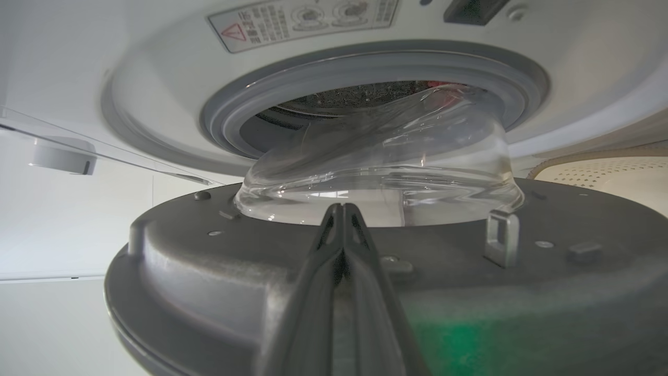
The depth at point <576, 168> is 13 in.
Point <553, 130> appears at a camera distance of 10 in.
As the crow flies, point <574, 111> to point <618, 166> is 6 in.
Comparing point <522, 139> with point <568, 113>, the nearer to the camera is point <568, 113>.
From the lens, point <589, 125> is about 9 in away.
